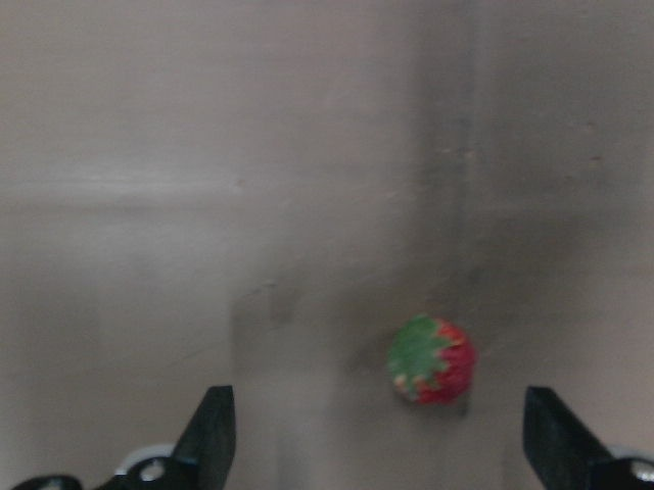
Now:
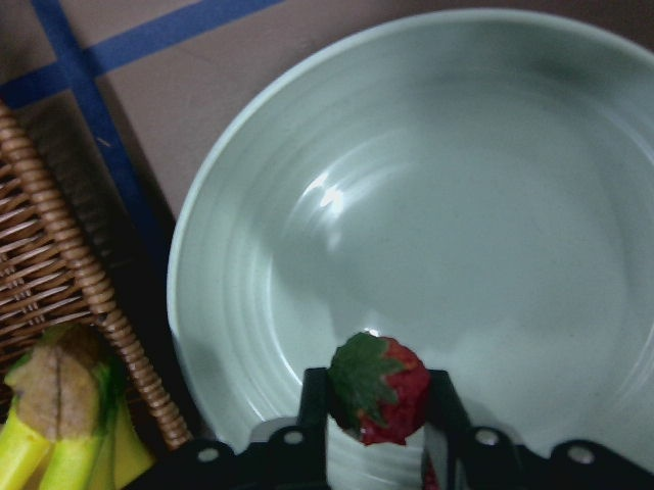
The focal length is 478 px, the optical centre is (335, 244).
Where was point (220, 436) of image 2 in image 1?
out of view
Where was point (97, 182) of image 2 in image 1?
out of view
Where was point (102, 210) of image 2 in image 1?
out of view
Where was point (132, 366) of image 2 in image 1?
out of view
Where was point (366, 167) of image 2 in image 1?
out of view
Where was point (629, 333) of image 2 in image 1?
out of view
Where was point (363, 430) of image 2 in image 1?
moved
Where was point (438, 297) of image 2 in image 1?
out of view
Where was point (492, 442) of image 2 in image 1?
on the gripper
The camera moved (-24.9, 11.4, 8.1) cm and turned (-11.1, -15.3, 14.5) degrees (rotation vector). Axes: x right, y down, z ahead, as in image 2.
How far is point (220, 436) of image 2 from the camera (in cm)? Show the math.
Match in image 1: out of view, so can't triangulate
Estimated depth ≈ 18.7 cm
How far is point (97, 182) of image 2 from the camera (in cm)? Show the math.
Match in image 1: out of view, so can't triangulate
Estimated depth ≈ 18.1 cm
